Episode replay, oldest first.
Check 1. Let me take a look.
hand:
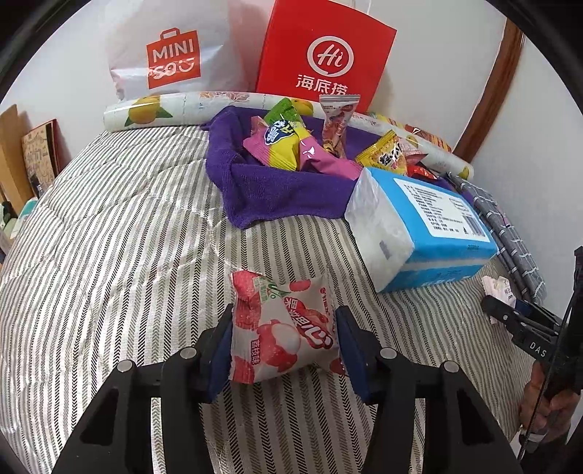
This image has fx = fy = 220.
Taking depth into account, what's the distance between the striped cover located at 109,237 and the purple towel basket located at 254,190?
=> 125 mm
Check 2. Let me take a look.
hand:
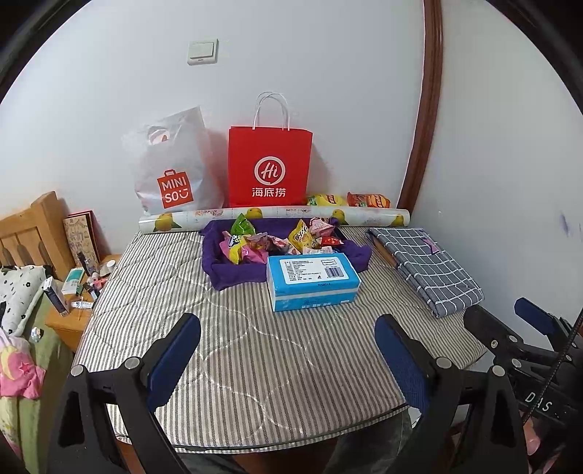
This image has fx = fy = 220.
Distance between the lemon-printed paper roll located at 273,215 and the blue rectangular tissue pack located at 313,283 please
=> 293 mm
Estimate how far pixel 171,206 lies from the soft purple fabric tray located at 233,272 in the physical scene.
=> 298 mm
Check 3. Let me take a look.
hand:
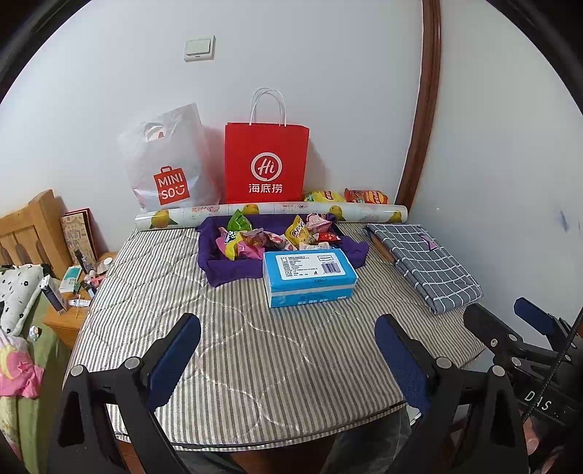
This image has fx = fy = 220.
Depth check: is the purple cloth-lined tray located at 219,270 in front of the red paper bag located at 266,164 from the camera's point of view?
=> Yep
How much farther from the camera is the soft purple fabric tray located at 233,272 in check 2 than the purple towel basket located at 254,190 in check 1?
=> 248 mm
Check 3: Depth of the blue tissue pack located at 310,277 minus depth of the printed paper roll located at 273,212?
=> -236 mm
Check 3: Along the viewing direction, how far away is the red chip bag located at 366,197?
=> 759 mm
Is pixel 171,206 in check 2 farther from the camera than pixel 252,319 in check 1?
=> Yep
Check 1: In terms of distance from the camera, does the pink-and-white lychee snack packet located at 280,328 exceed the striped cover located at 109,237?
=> Nope
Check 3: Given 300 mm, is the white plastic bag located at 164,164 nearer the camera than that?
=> Nope
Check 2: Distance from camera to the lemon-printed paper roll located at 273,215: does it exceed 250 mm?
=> Yep
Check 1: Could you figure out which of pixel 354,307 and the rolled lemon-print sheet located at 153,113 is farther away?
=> The rolled lemon-print sheet located at 153,113
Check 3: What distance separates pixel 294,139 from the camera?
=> 548 mm
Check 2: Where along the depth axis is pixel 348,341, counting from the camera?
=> 333 mm
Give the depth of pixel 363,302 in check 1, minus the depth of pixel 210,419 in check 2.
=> -58 mm
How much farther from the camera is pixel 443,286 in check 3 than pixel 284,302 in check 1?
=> 316 mm
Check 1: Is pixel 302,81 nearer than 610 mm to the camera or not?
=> Yep
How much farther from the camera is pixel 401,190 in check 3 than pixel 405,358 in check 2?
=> 757 mm
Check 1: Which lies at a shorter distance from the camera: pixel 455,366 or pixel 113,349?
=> Pixel 455,366
